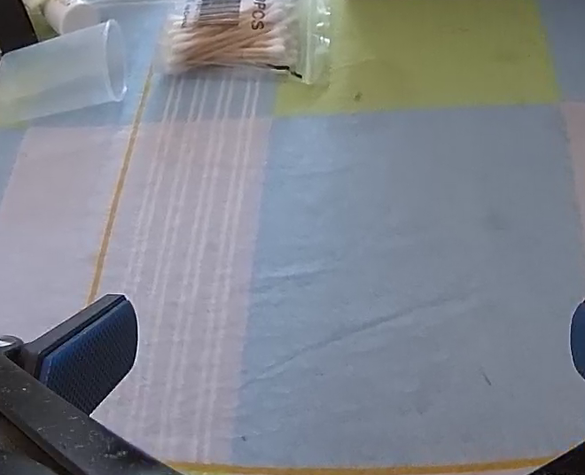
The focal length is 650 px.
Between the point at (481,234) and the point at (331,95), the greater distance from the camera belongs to the point at (331,95).
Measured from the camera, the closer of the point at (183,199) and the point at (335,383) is the point at (335,383).
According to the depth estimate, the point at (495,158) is 31 cm from the camera.
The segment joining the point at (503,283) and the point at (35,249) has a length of 23 cm.
